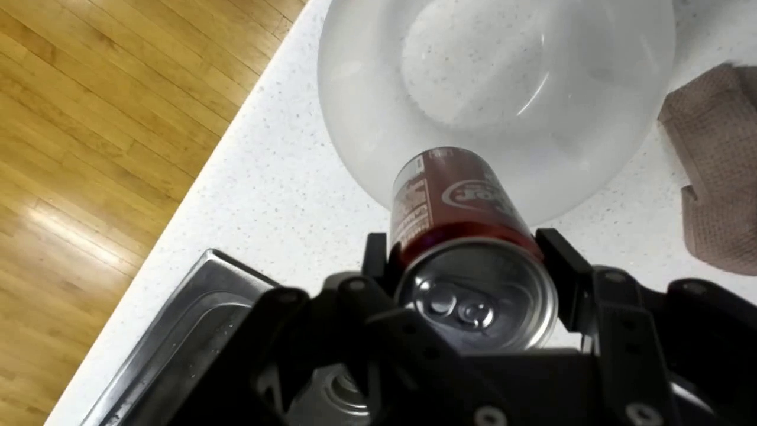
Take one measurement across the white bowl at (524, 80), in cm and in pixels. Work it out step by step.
Physical size ≈ 22.3 cm
Edges: (323, 112), (657, 112)
Size in the image = 657 − 323 = 334 px
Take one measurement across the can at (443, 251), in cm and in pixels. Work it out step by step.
Physical size ≈ 4.6 cm
Edges: (392, 257), (536, 243)
Size in the image = √((536 − 392)² + (257 − 243)²) = 145 px
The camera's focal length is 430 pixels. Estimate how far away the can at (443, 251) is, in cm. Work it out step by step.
Depth = focal length × physical size ÷ size in the image = 430 × 4.6 ÷ 145 = 13.6 cm
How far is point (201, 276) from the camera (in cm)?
43.4
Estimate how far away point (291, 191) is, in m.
0.39
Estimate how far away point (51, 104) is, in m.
1.26
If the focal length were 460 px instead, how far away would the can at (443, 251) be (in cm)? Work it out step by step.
Depth = focal length × physical size ÷ size in the image = 460 × 4.6 ÷ 145 = 14.6 cm
